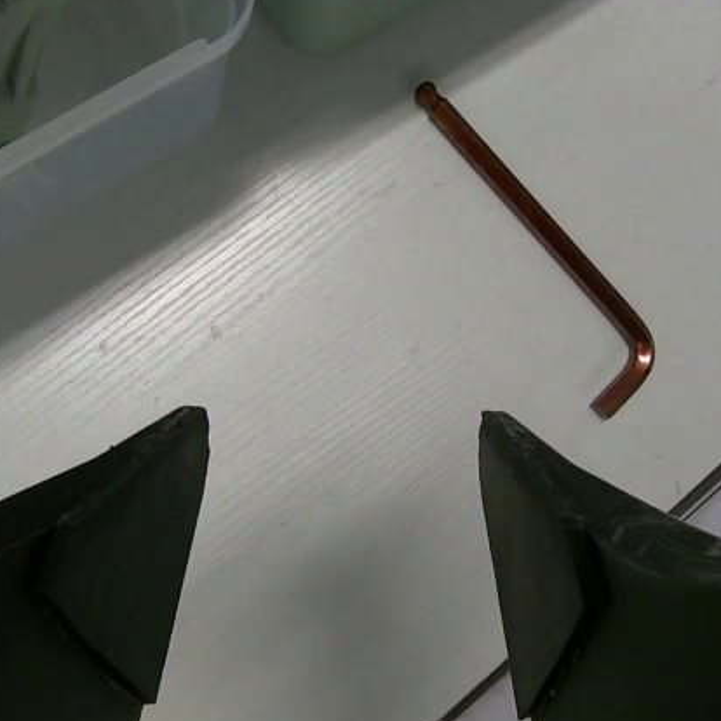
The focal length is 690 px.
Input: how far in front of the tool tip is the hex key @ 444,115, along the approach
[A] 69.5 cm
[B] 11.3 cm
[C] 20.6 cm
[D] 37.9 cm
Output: [C]
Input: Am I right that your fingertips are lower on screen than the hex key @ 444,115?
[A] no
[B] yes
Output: [B]
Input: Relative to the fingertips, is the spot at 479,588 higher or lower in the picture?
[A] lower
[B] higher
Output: [A]
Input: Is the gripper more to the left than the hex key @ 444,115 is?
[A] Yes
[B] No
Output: [A]
